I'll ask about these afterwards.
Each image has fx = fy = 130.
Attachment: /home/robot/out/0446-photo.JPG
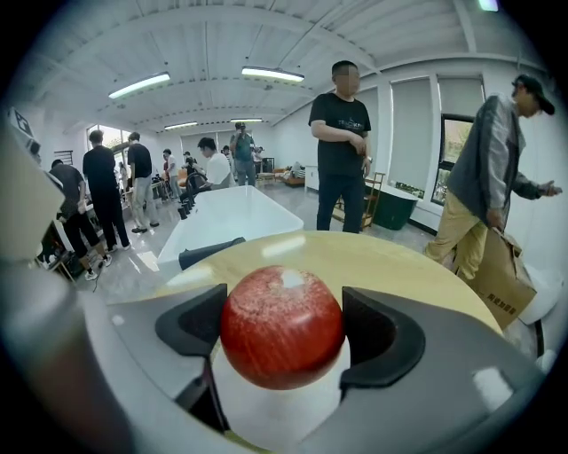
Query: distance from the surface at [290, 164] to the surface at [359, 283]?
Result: It's about 5.19 m.
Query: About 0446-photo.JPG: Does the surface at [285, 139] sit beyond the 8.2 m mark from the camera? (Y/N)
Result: N
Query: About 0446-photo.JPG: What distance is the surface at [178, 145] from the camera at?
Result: Approximately 4.45 m.
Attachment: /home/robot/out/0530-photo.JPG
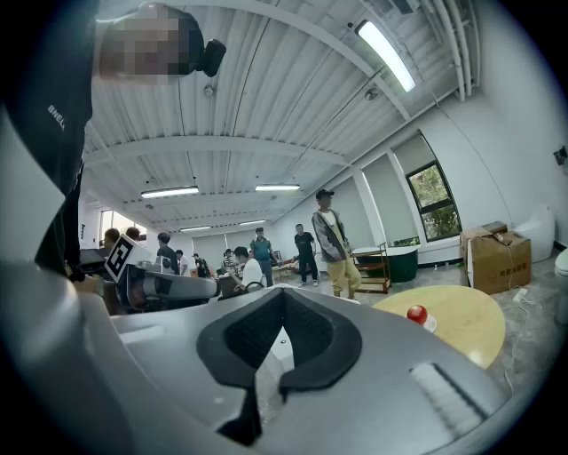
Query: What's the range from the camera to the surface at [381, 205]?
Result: The depth is 2.72 m.
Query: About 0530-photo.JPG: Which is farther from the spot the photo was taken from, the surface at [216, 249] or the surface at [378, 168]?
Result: The farther one is the surface at [216, 249].
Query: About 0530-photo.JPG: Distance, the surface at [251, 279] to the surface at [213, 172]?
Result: Somewhere around 2.20 m.
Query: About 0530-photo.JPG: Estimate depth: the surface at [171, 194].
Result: Approximately 2.15 m.
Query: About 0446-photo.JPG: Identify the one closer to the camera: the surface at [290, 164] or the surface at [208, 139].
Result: The surface at [208, 139] sits closer.
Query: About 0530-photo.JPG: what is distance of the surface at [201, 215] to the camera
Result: Looks like 4.49 m.
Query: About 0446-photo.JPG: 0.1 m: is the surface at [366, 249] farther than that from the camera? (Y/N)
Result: Y
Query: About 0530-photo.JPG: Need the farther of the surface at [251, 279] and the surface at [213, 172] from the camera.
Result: The surface at [213, 172] lies farther out.
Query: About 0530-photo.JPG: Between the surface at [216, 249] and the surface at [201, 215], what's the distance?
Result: They're about 1.74 m apart.
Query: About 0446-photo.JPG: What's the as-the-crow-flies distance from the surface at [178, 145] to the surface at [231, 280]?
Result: The distance is about 7.07 m.
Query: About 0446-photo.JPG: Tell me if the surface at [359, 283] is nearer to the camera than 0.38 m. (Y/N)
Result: Y
